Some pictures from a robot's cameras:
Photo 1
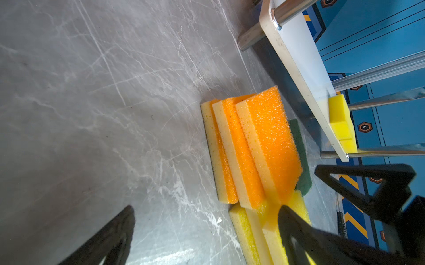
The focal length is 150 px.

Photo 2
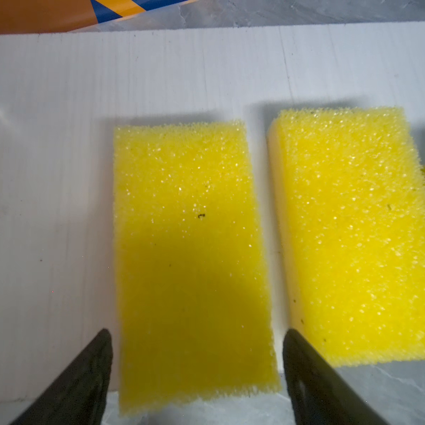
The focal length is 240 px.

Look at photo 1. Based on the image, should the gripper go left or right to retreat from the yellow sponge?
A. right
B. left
B

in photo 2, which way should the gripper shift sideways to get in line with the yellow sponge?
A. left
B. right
B

